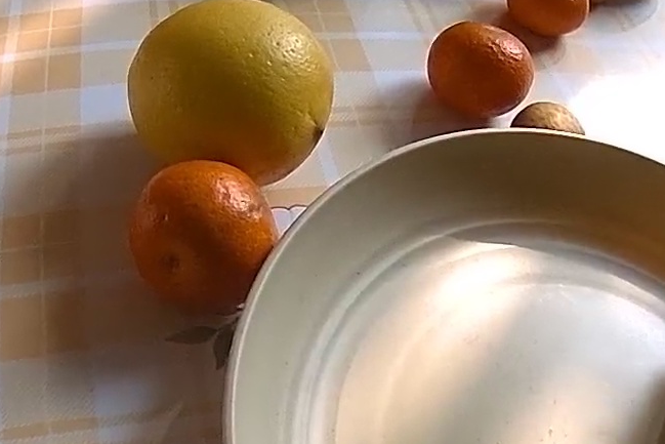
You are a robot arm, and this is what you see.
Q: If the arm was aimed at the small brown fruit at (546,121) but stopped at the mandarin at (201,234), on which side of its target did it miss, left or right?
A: Left
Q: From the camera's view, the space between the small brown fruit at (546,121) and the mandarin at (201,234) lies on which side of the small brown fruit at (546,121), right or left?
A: Left
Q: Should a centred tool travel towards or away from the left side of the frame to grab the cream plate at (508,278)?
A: Away from
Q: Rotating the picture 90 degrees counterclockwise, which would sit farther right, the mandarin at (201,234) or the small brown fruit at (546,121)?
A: The mandarin
